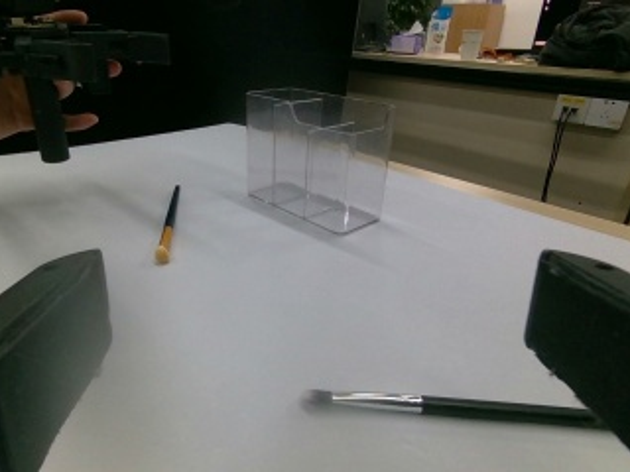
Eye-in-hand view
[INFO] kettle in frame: no
